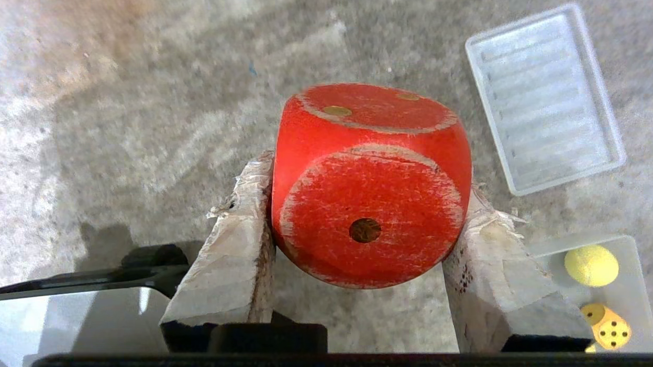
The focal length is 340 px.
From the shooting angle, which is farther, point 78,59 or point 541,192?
point 78,59

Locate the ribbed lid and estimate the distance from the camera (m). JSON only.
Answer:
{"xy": [545, 98], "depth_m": 0.541}

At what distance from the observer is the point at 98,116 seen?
1.997 ft

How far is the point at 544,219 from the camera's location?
1.803ft

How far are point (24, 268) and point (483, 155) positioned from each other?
86.4cm

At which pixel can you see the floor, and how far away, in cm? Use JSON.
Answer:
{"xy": [146, 123], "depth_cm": 60.1}

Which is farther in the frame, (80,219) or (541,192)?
(80,219)

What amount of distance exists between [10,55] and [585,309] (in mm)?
1103

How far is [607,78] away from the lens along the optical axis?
53.4cm

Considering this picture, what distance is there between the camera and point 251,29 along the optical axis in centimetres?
57.8

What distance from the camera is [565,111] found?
0.54 metres

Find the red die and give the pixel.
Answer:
[369, 182]

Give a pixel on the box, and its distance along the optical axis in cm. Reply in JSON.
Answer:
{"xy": [631, 286], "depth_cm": 48.2}

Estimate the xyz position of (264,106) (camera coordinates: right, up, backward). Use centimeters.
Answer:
(-10.9, 13.4, -58.2)

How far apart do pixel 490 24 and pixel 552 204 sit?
0.31 m

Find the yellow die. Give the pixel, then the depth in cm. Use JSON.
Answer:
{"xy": [608, 327], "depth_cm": 49.8}

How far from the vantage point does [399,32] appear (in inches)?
21.94

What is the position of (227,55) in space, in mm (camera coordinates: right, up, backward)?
(-173, 223, -584)

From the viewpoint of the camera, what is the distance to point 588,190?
1.779ft

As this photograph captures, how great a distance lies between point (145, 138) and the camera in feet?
1.98

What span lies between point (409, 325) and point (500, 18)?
1.751 feet

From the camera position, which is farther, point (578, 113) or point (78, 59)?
point (78, 59)

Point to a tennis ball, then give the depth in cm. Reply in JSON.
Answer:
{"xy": [591, 265], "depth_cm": 49.2}
